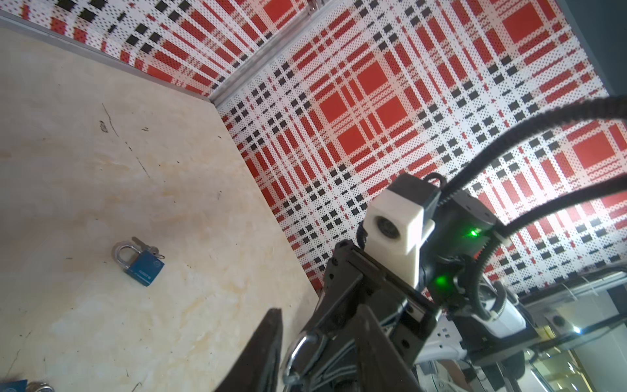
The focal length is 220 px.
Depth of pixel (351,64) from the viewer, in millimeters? Pixel (351,64) sits about 684 mm away.
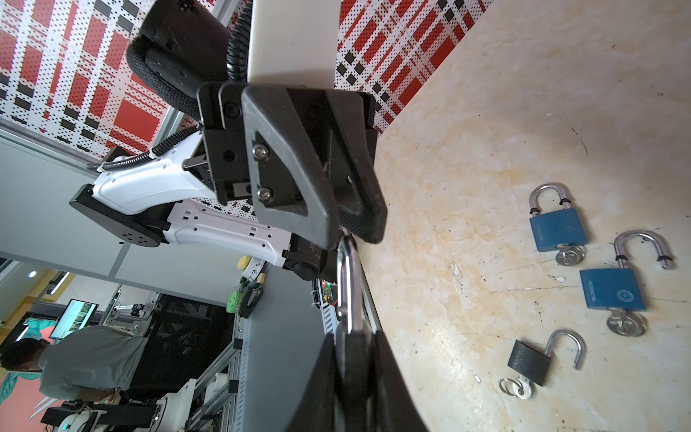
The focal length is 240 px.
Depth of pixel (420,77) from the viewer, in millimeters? Pixel (420,77) sits about 658 mm away.
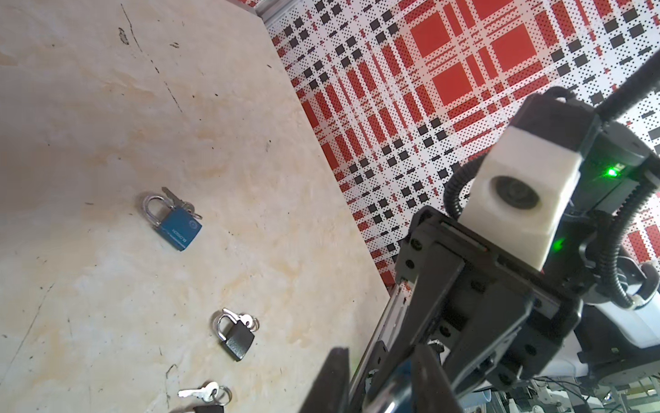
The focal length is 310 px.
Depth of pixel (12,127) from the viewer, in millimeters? Pixel (12,127) sits about 305 mm away.
